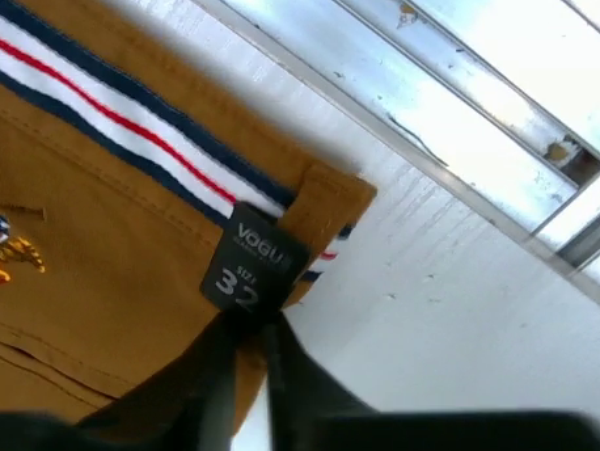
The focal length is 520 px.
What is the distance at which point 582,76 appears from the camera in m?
0.131

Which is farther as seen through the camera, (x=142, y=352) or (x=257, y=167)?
(x=142, y=352)

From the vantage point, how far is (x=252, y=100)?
5.01 inches

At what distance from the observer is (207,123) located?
125mm

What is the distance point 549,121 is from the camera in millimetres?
136

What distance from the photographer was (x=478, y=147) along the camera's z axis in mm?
139

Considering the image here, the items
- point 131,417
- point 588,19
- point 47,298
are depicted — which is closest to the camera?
point 131,417

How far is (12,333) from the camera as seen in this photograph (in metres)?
0.152

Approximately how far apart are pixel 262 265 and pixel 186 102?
0.044 m

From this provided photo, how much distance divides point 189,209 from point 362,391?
0.270ft

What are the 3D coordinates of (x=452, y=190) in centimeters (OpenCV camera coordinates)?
(3.9, -0.9, 13.5)

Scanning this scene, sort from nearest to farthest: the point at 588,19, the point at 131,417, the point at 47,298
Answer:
the point at 131,417 < the point at 588,19 < the point at 47,298

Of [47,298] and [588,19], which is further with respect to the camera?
[47,298]

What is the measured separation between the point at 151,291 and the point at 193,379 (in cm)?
5.6

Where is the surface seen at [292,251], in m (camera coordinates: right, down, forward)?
(-0.002, 0.006, 0.130)

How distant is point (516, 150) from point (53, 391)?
15.6 cm

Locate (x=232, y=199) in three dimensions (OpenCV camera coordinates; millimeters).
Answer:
(-17, -6, 129)

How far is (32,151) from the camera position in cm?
12.9

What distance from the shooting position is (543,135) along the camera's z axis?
0.137 m

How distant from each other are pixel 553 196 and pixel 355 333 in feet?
0.218

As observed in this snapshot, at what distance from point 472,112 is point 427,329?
62mm

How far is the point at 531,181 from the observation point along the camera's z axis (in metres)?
0.142
